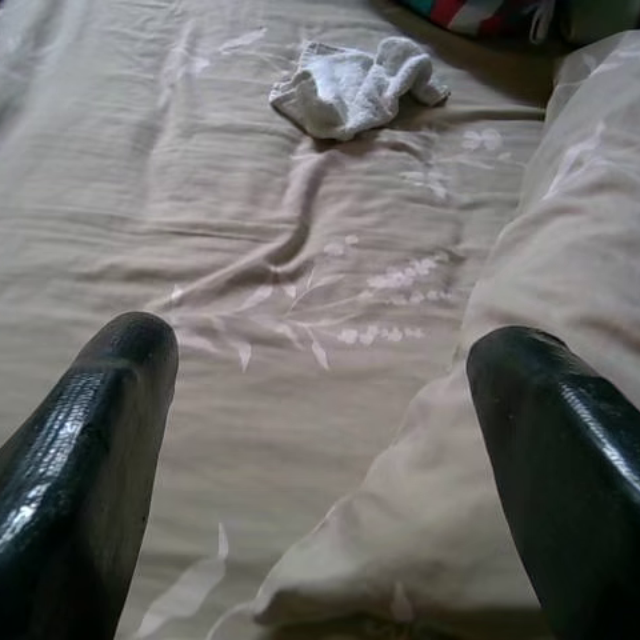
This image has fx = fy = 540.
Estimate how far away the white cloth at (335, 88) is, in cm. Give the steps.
True size: about 17.3 cm
Endpoints: (277, 111), (426, 53)
Size in pixels = sqrt((426 - 277)^2 + (111 - 53)^2) = 160 px
Distance = focal length * true size / size in pixels = 540 * 17.3 / 160 = 58.4 cm
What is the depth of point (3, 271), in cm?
41.8
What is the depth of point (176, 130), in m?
0.533
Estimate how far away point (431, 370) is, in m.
0.392
